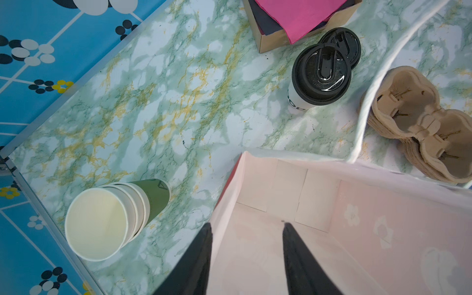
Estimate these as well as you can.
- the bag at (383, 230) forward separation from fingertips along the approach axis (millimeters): 82
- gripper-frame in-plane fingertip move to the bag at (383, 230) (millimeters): right by 186, then down by 118
